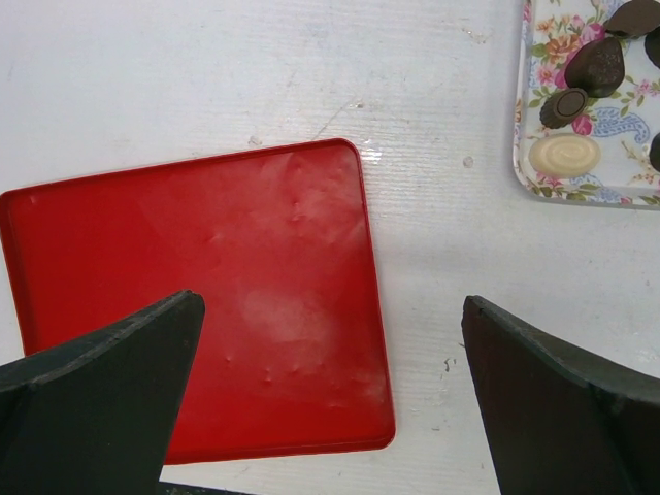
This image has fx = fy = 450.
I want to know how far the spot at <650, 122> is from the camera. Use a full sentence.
The spot at <650, 122> lies at roughly 25.7 centimetres from the camera.
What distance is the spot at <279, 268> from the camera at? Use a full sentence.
The spot at <279, 268> sits 29.7 centimetres from the camera.
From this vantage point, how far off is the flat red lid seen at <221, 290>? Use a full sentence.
The distance between the camera and the flat red lid seen at <221, 290> comes out to 30.3 centimetres.
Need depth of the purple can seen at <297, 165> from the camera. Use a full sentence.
This image doesn't seem to have a purple can in it.
